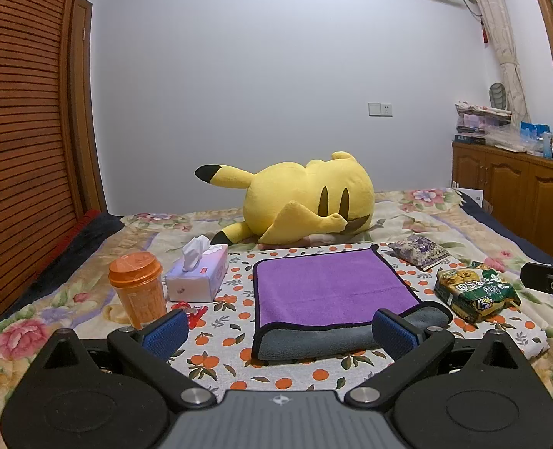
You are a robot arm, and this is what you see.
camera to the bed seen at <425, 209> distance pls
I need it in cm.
roughly 102.8 cm
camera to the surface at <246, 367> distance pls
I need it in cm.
roughly 35.1 cm
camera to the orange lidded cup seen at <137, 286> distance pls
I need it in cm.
roughly 35.2 cm
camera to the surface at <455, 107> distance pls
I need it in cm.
roughly 172.8 cm
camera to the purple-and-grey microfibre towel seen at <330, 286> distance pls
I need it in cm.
roughly 54.0 cm
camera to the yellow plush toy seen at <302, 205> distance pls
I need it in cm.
roughly 72.1 cm
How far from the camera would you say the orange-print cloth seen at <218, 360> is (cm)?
roughly 36.6 cm
